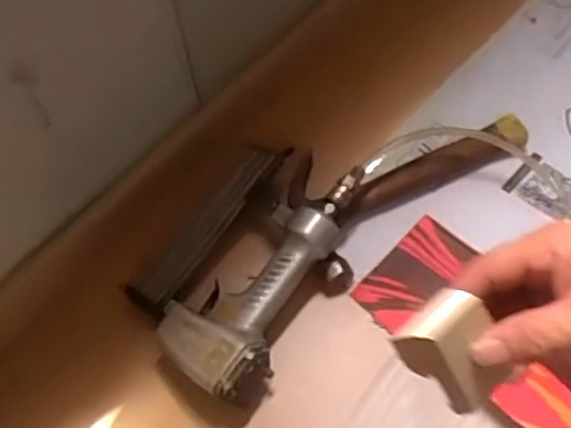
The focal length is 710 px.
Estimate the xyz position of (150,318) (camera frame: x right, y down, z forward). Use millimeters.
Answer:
(-138, 107, 741)

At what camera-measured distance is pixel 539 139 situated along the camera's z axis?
32.32 inches

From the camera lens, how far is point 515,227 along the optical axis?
77.7 cm

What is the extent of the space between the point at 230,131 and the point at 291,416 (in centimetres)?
32.0

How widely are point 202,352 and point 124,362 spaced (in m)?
0.111

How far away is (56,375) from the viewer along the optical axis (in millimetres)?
713

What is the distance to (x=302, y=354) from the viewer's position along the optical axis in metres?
0.729

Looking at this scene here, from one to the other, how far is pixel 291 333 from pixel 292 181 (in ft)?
0.579

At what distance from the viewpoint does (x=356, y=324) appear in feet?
2.406

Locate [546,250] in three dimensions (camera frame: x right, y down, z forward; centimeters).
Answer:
(14.0, 2.0, 38.0)

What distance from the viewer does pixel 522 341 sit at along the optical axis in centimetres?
36.5

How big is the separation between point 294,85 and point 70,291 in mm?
335

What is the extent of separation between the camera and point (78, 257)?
732 millimetres

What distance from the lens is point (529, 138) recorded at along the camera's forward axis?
0.816 meters

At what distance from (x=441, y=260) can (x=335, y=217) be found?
13.4 cm

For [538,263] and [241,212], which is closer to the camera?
[538,263]

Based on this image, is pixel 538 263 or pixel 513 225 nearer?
pixel 538 263

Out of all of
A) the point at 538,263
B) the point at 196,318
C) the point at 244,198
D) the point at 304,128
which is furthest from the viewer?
the point at 304,128

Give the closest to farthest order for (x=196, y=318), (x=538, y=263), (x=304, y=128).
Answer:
1. (x=538, y=263)
2. (x=196, y=318)
3. (x=304, y=128)

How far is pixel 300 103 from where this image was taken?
2.725ft

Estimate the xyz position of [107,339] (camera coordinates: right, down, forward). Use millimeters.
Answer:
(-180, 127, 730)

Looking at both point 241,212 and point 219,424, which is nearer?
point 219,424

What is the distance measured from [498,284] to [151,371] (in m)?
0.440
